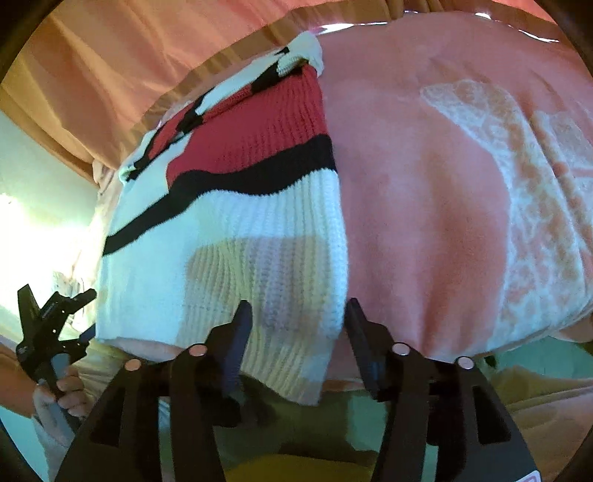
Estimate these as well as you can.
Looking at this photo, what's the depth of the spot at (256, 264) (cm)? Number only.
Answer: 14.2
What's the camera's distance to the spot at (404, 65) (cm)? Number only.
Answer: 19.7
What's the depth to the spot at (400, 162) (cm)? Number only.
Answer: 14.3
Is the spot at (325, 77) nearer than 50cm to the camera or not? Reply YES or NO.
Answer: YES
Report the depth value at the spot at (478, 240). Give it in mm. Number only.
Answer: 101
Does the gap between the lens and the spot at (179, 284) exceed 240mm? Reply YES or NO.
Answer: NO
